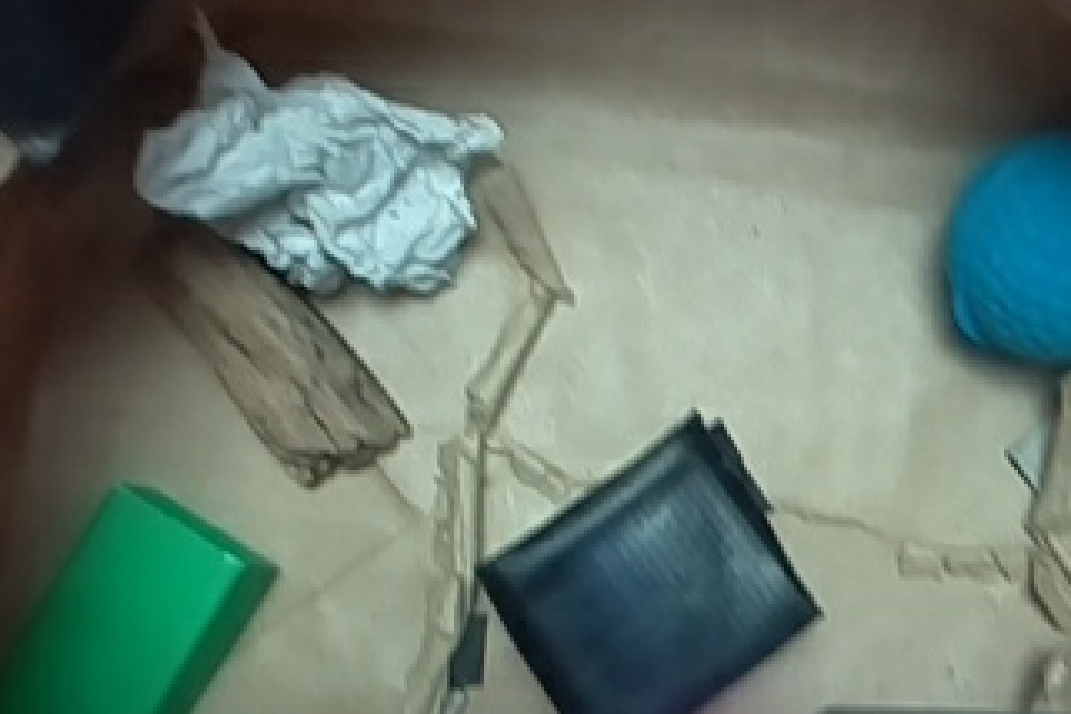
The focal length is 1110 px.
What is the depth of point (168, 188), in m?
0.159
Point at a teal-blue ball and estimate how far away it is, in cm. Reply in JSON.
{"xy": [1065, 248], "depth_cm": 18.1}
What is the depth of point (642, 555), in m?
0.184
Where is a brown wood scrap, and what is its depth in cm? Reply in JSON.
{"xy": [278, 362], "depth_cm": 19.0}
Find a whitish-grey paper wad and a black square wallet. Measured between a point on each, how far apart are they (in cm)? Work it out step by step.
Whitish-grey paper wad: at (321, 178), depth: about 17.8 cm
Black square wallet: at (648, 575), depth: about 18.5 cm
Offset across the image: about 8.4 cm
Depth offset = 18.5 - 17.8 = 0.7 cm
Straight-line distance = sqrt(offset across the image^2 + depth offset^2) = sqrt(8.4^2 + 0.7^2) = 8.4 cm
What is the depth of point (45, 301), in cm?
19.5
